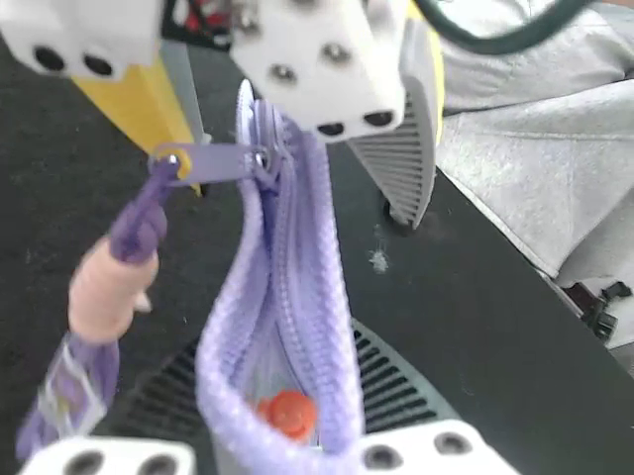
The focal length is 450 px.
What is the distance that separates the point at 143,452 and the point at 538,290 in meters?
0.413

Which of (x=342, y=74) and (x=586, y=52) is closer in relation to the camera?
(x=342, y=74)

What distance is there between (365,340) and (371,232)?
25.6 cm

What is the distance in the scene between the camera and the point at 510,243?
434 millimetres

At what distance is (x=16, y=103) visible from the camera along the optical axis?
0.291 meters

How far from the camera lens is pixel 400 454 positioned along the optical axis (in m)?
0.076

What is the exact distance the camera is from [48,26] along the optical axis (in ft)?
0.270

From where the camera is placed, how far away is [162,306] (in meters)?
0.261

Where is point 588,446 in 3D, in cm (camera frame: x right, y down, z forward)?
(21.2, 16.4, 34.2)

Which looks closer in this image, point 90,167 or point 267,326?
point 267,326

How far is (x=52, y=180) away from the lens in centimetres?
27.4

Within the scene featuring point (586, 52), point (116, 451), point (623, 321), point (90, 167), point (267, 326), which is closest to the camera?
point (116, 451)

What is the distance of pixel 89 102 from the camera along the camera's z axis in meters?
0.315

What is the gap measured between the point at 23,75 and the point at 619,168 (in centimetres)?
58.1

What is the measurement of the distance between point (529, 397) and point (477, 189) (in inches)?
10.27

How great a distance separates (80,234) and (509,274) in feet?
1.143

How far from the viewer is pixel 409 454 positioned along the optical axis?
0.253 ft

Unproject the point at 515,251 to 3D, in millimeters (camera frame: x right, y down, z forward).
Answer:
(195, 19, 431)

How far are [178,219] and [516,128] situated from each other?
417mm

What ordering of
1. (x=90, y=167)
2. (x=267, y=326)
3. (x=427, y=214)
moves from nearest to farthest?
(x=267, y=326) < (x=90, y=167) < (x=427, y=214)

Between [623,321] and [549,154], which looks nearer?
[549,154]

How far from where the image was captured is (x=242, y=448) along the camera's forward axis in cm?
8.1

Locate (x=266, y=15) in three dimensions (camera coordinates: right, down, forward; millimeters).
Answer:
(-7, -35, 72)
